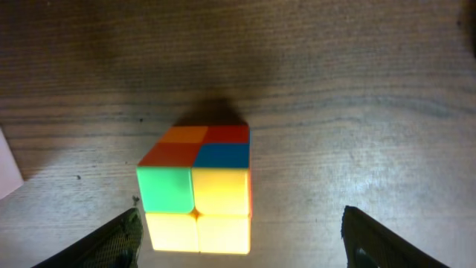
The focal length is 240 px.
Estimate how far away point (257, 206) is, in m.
0.170
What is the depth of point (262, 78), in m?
0.136
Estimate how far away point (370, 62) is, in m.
0.129
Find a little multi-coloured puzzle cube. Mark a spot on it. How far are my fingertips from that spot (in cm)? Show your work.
Where the fingertips would meet: pixel (235, 221), depth ≈ 9.5 cm
Little multi-coloured puzzle cube: pixel (194, 173), depth ≈ 10.7 cm
Ahead = object depth − fingertip depth = 10.7 − 9.5 = 1.2 cm
Right of the fingertips ≈ -1.8 cm
Down from the fingertips ≈ -1.7 cm
Distance = √(ahead² + right² + down²) = √(1.2² + (-1.8)² + (-1.7)²) = 2.8 cm
